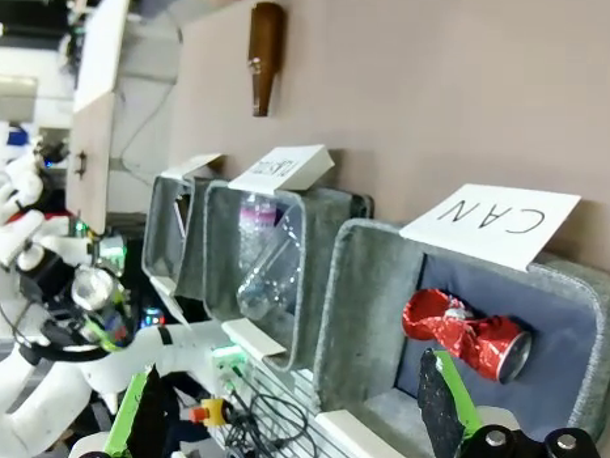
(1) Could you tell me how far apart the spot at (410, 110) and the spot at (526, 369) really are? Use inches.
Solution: About 11.8in.
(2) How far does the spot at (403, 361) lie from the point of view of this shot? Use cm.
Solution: About 49.9cm.
